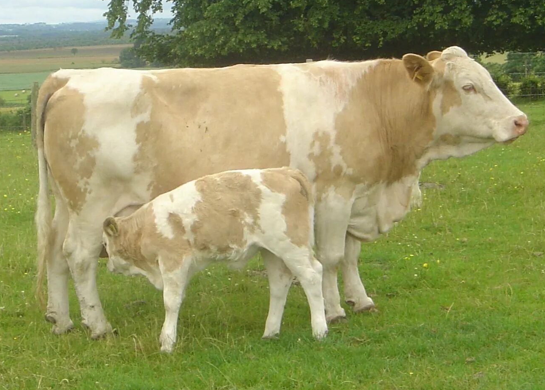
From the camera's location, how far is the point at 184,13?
89.7 feet

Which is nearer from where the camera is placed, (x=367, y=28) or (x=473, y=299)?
(x=473, y=299)

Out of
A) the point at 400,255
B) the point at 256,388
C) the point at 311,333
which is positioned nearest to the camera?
the point at 256,388

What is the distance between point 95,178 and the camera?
6.62 meters

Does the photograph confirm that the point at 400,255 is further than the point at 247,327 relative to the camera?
Yes

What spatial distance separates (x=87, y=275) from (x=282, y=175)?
202 centimetres

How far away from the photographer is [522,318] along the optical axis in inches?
257

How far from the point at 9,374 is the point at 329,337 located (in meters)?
2.47

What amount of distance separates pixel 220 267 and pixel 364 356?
11.5 ft

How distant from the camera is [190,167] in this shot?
667 centimetres

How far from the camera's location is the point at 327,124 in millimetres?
6857

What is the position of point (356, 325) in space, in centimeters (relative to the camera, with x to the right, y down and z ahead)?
(73, 114, 674)

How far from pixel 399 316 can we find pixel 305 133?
1.85m

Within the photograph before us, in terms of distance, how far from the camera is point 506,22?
25.9m

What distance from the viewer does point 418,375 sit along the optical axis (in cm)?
536

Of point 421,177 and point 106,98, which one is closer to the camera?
point 106,98

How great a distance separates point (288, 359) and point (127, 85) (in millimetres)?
2795

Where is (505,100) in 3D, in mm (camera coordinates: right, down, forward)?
(2119, -863, 7024)

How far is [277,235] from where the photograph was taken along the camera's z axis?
5982 mm

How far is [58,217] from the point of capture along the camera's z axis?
23.4 feet

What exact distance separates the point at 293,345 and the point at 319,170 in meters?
1.62

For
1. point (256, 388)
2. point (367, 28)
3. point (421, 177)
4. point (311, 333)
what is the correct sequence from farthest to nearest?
point (367, 28)
point (421, 177)
point (311, 333)
point (256, 388)

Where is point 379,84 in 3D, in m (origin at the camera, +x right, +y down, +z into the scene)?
(1.01, -1.04, 7.27)
